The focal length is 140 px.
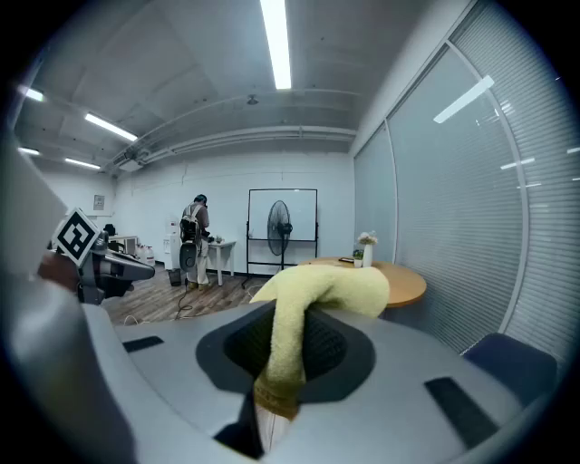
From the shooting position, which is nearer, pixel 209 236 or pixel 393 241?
pixel 393 241

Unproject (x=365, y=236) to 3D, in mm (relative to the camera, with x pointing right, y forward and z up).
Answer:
(617, 1056, -27)

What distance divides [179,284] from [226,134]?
114.69 inches

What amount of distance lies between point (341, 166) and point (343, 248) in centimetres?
170.9

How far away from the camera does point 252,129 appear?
207.3 cm

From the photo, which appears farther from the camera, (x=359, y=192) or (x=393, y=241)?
(x=359, y=192)

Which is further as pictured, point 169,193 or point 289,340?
point 169,193

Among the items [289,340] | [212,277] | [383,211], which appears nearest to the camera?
[289,340]

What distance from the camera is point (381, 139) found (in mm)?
1351

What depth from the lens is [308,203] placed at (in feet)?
7.71

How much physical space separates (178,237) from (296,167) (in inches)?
124.95

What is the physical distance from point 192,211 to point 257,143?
2.00 m

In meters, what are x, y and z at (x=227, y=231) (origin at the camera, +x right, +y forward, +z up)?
(-1.352, 2.692, 0.046)

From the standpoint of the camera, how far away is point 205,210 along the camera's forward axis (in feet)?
6.51

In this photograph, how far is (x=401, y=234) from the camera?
1143 mm

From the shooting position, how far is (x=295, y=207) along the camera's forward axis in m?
2.36

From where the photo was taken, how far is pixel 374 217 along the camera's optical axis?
1.67 meters

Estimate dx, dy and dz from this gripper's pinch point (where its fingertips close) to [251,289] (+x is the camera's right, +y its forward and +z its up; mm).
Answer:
(-681, 2081, -902)

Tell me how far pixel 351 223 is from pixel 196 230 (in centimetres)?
263.5

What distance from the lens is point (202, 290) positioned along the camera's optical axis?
6.374 ft

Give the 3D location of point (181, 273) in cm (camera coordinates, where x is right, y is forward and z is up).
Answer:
(-238.3, 242.6, -85.6)

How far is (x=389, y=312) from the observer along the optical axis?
3.883 feet

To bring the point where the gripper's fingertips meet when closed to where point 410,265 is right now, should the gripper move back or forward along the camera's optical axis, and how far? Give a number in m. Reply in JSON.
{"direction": "forward", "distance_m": 0.865}

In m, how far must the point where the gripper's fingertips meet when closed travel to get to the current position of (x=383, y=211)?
1.78

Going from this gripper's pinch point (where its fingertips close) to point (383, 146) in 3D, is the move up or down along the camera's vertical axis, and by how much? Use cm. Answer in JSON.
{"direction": "up", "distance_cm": 114.8}

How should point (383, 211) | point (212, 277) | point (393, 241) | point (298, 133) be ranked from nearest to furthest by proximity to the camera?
1. point (393, 241)
2. point (383, 211)
3. point (298, 133)
4. point (212, 277)

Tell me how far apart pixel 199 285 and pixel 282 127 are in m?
3.08
